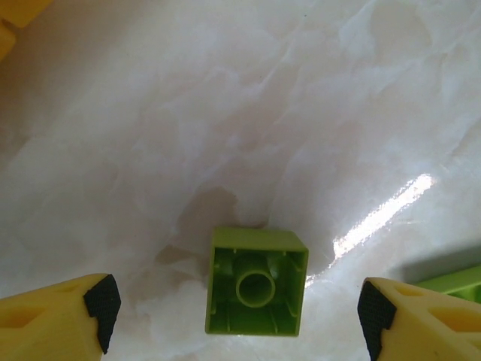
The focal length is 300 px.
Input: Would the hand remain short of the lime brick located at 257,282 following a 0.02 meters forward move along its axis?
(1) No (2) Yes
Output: 1
